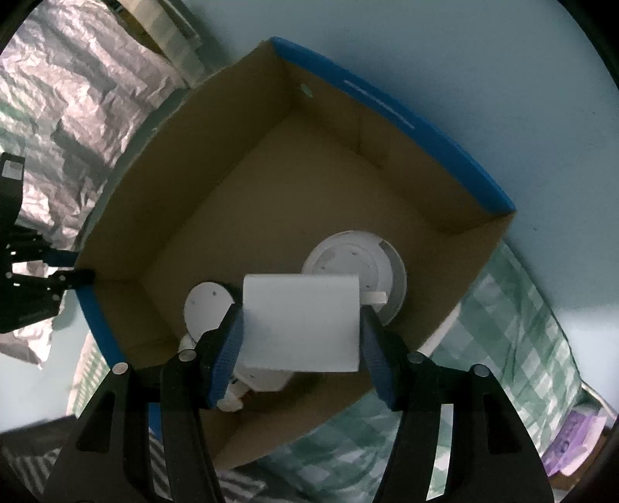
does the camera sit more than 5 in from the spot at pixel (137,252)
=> yes
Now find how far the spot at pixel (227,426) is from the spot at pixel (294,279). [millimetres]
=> About 195 mm, straight-line.
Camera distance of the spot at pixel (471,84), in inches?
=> Close to 4.1 in.
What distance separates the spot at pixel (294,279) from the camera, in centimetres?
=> 11.4 cm from the camera.
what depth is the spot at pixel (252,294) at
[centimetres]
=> About 11.6 cm from the camera.
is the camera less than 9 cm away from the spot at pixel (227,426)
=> no
